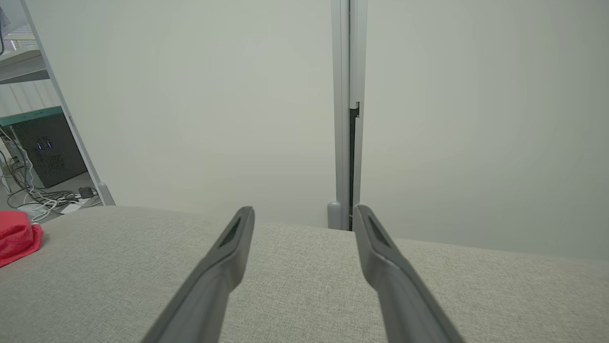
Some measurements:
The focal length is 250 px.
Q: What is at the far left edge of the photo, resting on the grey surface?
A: A piece of red cloth
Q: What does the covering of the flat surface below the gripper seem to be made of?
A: Woven fabric
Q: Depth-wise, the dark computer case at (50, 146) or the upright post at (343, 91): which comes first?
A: the upright post
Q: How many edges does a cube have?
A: 12
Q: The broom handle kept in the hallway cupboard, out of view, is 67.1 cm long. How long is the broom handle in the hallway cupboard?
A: 67.1 cm
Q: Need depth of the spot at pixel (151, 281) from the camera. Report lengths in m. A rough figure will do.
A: ~0.26m
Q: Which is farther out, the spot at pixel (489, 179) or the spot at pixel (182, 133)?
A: the spot at pixel (182, 133)
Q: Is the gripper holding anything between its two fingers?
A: No, nothing
